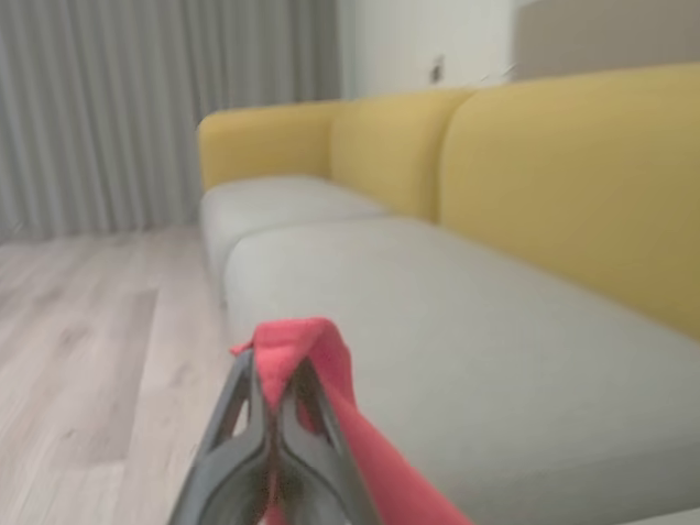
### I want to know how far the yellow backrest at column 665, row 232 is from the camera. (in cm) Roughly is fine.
I'd estimate 84 cm.

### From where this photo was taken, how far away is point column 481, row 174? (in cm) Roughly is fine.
I'd estimate 135 cm.

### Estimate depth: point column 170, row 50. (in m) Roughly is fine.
Around 3.19 m.

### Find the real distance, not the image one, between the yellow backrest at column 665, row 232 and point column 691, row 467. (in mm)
Roughly 402 mm in a straight line.

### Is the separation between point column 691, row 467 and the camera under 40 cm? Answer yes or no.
no

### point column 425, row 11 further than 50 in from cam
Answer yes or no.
yes

